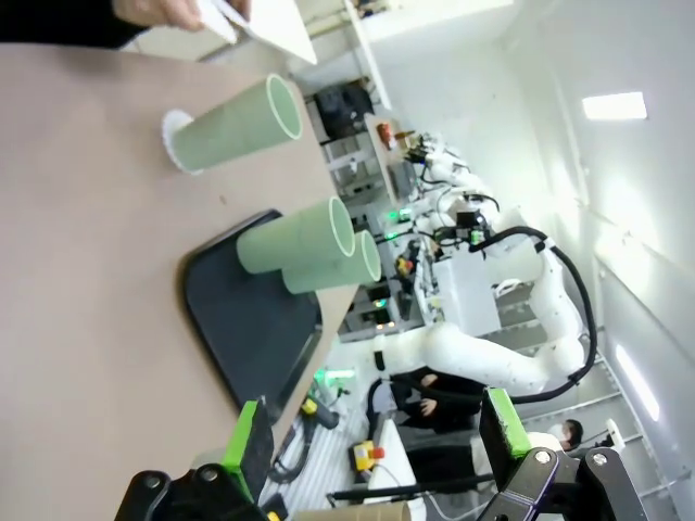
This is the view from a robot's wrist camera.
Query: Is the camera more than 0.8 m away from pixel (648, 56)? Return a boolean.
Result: True
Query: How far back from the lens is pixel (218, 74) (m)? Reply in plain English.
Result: The depth is 0.6 m.
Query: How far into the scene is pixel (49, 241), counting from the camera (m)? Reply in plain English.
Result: Somewhere near 0.3 m.
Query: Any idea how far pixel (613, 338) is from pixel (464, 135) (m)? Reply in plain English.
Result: Best guess: 3.1 m.
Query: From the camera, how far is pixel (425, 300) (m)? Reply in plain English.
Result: Looks like 2.5 m.
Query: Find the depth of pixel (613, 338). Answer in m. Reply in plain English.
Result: Approximately 3.6 m.
